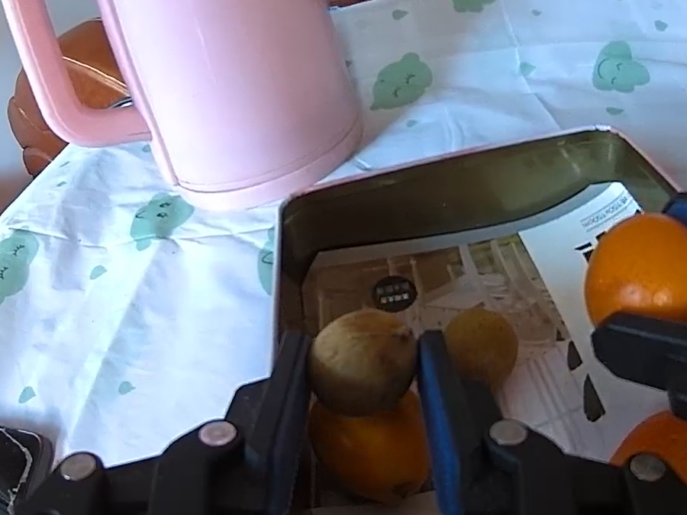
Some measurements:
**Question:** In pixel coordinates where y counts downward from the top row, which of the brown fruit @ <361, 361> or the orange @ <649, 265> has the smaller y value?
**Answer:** the orange

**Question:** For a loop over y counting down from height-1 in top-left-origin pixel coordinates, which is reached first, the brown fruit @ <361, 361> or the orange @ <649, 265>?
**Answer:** the brown fruit

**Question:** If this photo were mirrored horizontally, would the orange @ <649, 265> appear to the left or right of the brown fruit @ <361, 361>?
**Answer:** left

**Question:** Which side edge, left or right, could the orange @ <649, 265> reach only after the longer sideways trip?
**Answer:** left

